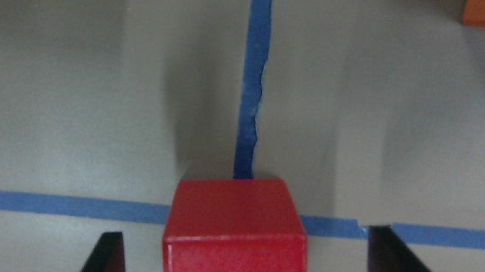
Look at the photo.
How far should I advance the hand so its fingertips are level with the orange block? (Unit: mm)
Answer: 5 mm
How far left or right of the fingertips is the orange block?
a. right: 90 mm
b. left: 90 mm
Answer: a
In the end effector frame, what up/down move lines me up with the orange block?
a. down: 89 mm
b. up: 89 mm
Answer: b
